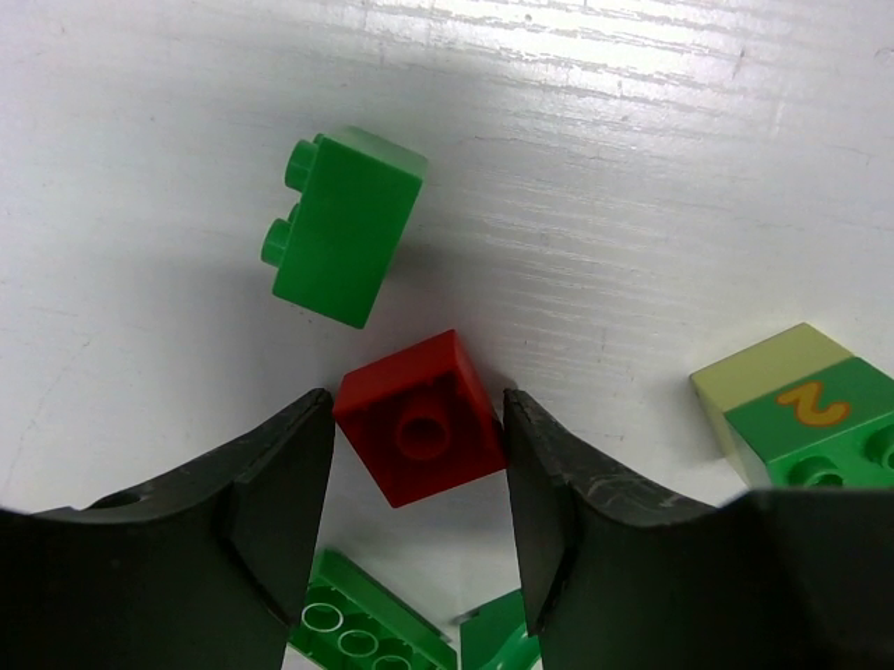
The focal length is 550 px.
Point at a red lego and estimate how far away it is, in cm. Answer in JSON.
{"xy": [414, 412], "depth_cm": 12.8}
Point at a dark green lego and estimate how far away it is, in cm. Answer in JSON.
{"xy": [358, 182], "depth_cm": 9.7}
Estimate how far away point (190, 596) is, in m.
0.07
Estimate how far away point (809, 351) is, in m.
0.13
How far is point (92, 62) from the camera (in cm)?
11.5
